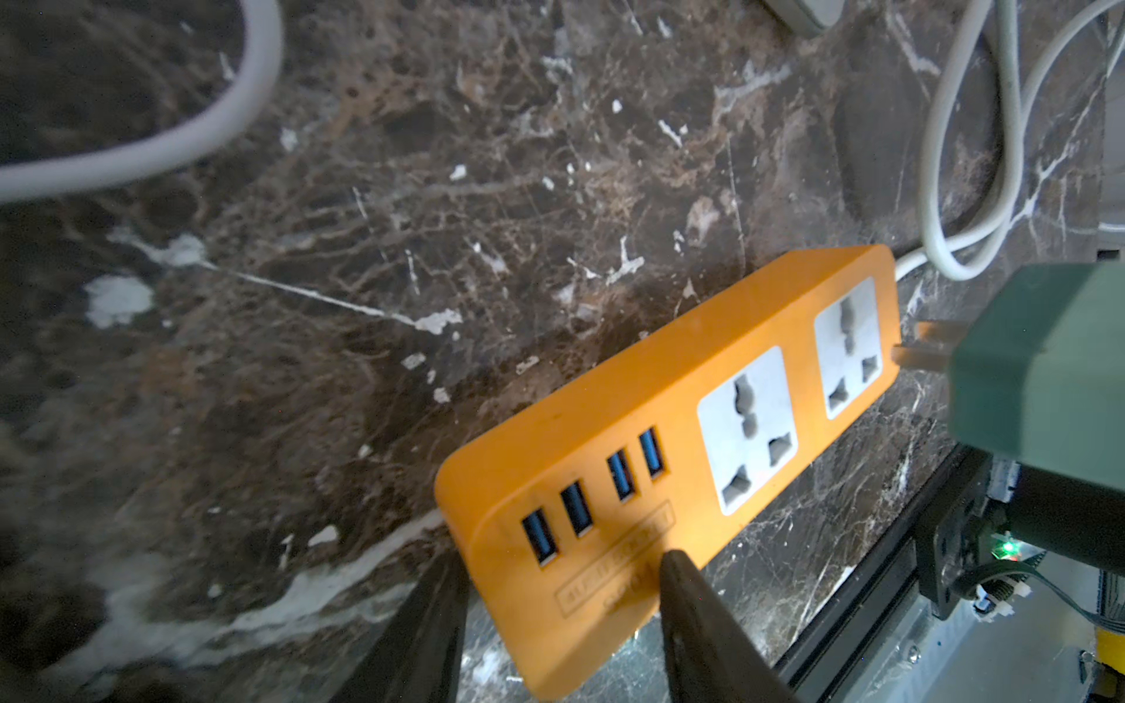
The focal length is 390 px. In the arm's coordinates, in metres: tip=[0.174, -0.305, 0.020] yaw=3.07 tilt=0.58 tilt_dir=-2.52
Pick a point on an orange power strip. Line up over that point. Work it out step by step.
Orange power strip: at (670, 426)
Where the gripper would land: (557, 574)
Gap right in the image ≈ 0.026 m
Gap up in the image ≈ 0.034 m
Image right, in the arm's axes = (cos(yaw), sin(yaw)) = (cos(3.07), sin(3.07)) = (-0.997, 0.072)
Image up, in the arm's axes = (-sin(yaw), cos(yaw)) = (-0.072, -0.997)
Move = gap right × image right + gap up × image up = 0.026 × (-0.997, 0.072) + 0.034 × (-0.072, -0.997) = (-0.028, -0.032) m
Target = tip + move = (0.174, -0.305) + (-0.028, -0.032) = (0.146, -0.337) m
Length of the move = √((-0.028)² + (-0.032)²) = 0.043 m
Lined up before the move (within 0.02 m)? 0.043 ≥ 0.02, so no
